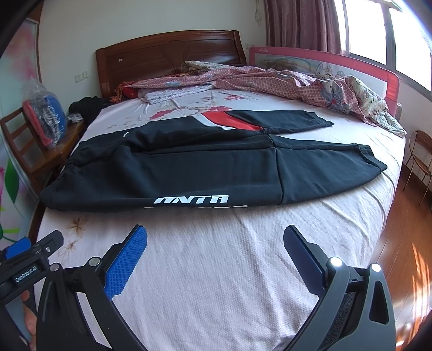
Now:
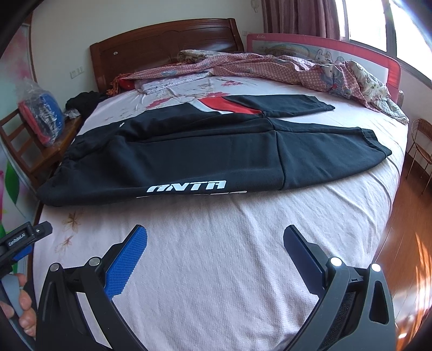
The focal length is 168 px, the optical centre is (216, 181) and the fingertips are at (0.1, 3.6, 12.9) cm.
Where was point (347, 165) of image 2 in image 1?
[342, 181]
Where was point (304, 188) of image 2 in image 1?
[301, 203]
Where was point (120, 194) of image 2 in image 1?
[126, 204]
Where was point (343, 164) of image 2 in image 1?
[339, 180]
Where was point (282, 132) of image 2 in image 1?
[282, 149]
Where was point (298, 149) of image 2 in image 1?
[297, 166]
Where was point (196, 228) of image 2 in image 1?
[200, 238]
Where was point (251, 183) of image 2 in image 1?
[251, 198]
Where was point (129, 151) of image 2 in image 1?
[134, 161]
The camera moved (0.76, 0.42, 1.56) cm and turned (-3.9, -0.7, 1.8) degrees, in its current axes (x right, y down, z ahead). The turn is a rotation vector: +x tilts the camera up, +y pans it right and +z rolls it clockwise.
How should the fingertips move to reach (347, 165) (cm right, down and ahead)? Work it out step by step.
In image 1: (342, 181)
Lens distortion: too large to triangulate
Estimated depth ≈ 23.5 cm
Right of the camera ≈ 23.8 cm
Down from the camera ≈ -3.0 cm
Offset = (right, down, depth) - fingertips = (23.8, -3.0, 23.5) - (0.1, 3.6, 12.9) = (23.7, -6.6, 10.6) cm
Between the fingers? no
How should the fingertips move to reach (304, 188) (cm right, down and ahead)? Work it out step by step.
In image 1: (301, 203)
Lens distortion: too large to triangulate
Estimated depth ≈ 22.0 cm
Right of the camera ≈ 12.8 cm
Down from the camera ≈ 1.0 cm
Offset = (right, down, depth) - fingertips = (12.8, 1.0, 22.0) - (0.1, 3.6, 12.9) = (12.7, -2.6, 9.1) cm
Between the fingers? no
